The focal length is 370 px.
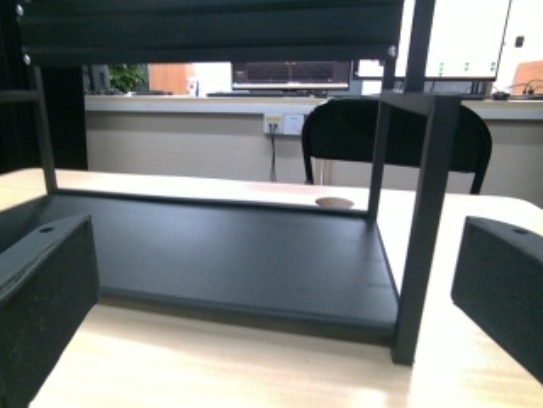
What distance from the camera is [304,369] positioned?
18.5cm

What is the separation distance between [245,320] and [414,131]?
837mm

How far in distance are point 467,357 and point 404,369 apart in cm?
3.7

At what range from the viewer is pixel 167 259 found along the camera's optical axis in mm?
267

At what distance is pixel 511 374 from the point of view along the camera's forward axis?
0.620ft

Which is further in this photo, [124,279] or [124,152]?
[124,152]

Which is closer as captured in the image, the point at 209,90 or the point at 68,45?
the point at 68,45

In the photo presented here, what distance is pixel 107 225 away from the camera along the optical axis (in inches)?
13.12

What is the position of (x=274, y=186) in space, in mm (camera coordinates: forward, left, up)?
(533, -3, 26)

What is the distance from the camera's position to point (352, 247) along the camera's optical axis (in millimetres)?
298

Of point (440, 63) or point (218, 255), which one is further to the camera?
point (440, 63)

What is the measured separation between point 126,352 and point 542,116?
1.806 metres

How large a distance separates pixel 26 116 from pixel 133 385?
1636 mm

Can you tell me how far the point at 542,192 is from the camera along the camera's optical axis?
1.607 m

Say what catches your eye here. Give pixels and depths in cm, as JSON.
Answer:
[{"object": "bottom shelf", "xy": [221, 255], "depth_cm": 27.7}]

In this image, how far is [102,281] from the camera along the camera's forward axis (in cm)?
23.3

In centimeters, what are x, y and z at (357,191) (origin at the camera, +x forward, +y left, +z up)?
(52.0, -11.7, 1.7)

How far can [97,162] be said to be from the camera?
1798 millimetres
